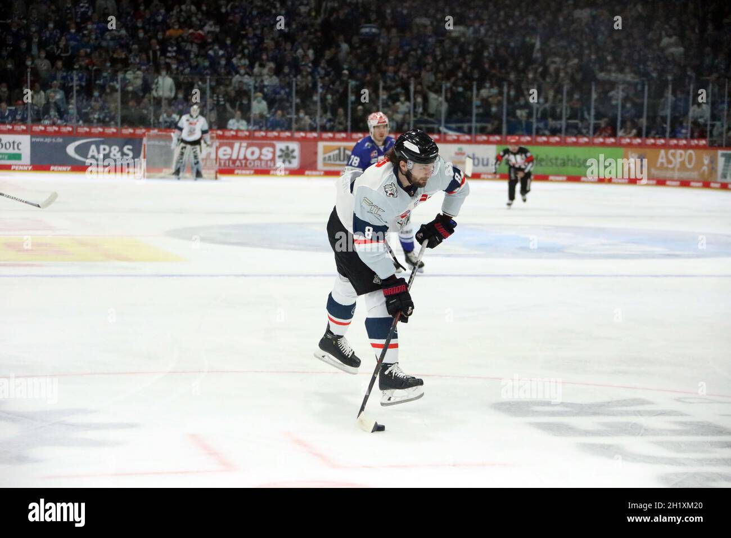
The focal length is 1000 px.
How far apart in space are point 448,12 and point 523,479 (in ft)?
97.7

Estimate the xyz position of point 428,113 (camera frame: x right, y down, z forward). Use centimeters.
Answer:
(169, -419, 2683)

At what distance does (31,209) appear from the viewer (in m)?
15.2

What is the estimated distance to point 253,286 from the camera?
8641 mm

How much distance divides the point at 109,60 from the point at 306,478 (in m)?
24.0

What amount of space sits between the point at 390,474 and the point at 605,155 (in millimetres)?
24406

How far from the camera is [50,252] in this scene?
412 inches

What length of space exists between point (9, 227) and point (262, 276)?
5015 millimetres

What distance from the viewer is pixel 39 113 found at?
951 inches

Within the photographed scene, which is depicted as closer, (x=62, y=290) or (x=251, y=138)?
(x=62, y=290)

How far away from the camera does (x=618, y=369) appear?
5.76m

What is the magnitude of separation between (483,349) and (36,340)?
2.80 meters

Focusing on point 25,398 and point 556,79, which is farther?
point 556,79

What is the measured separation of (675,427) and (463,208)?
13275 millimetres

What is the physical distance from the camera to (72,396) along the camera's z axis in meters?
4.92

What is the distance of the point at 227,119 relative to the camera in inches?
1009

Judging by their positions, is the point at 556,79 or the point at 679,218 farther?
the point at 556,79

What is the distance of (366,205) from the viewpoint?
4840 millimetres

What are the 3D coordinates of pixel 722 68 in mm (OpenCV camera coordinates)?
(10639, -5961, 29672)

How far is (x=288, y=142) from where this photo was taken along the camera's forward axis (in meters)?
26.6

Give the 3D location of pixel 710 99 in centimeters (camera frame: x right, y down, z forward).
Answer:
(876, -429, 2528)
